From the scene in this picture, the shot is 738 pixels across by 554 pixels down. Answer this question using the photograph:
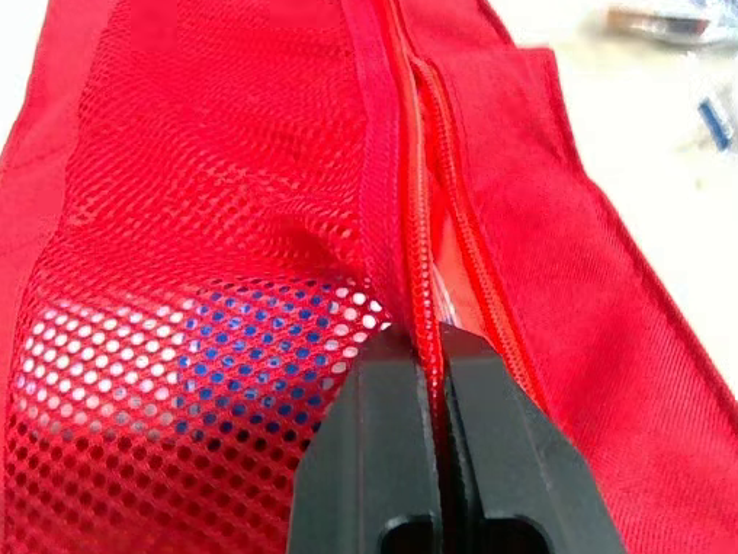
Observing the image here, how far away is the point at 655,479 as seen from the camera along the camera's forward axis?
0.323 feet

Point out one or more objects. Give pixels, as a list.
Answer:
- mesh panel (189, 298)
- zipper (400, 151)

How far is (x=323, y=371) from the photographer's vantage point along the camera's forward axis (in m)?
0.10

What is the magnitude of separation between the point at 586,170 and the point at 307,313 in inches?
3.39

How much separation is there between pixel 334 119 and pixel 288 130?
0.038 feet

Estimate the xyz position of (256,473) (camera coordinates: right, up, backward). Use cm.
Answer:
(-1.8, -3.2, -9.2)

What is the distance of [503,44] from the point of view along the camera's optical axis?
171 mm

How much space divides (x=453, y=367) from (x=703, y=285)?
8.2cm

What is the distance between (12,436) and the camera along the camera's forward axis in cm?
10.6

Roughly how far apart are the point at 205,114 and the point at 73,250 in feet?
0.16

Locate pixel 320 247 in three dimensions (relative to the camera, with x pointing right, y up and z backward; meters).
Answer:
(-0.010, 0.006, -0.113)

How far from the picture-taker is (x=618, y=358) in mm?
112

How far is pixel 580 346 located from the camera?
0.373 ft

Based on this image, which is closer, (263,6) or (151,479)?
(151,479)

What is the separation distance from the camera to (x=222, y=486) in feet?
0.30

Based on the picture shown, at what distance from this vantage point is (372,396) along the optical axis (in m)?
0.07

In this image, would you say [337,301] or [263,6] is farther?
[263,6]

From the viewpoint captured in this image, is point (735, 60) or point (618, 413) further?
point (735, 60)
